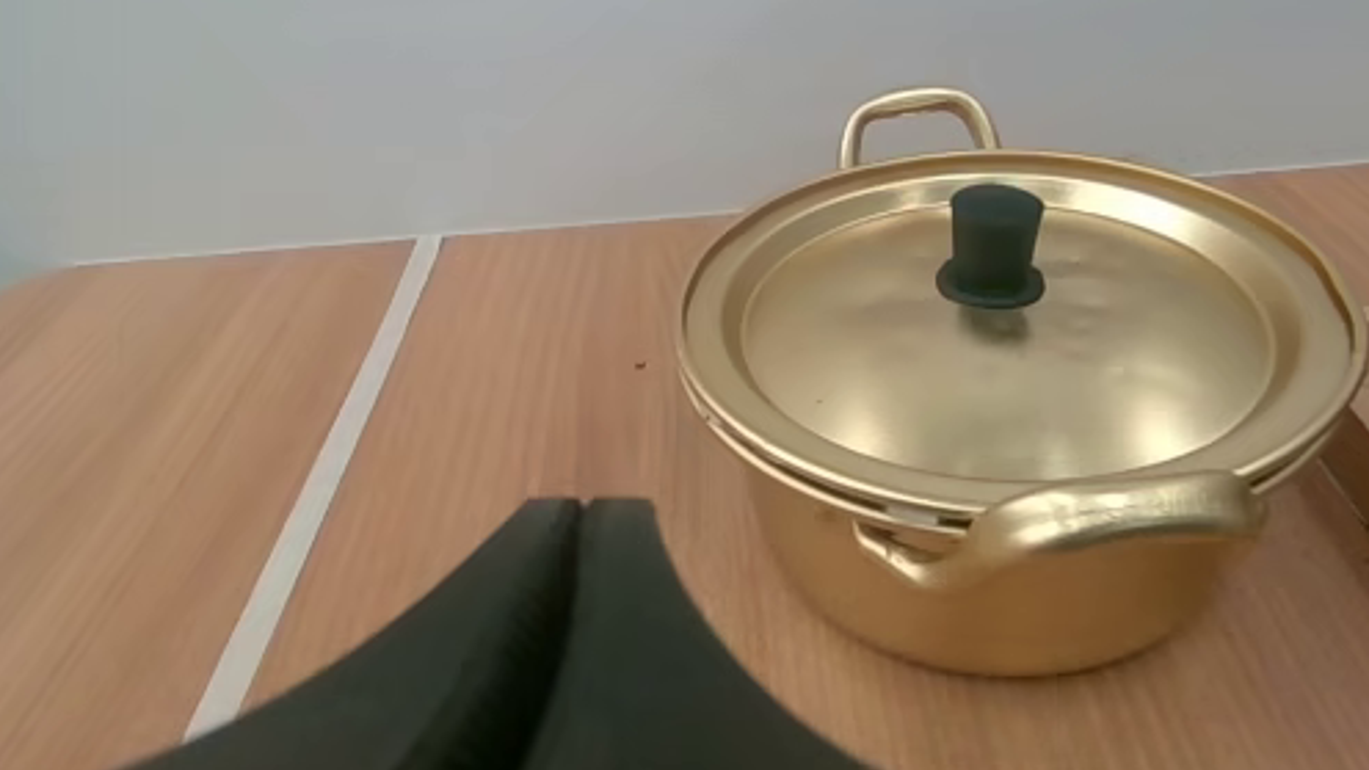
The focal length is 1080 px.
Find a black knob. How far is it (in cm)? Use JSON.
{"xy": [992, 271], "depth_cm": 26.9}
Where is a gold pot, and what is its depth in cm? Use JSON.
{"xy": [1017, 382], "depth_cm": 24.9}
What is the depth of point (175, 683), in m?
0.286
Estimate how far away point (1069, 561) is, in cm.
22.1
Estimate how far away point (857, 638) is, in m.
0.281
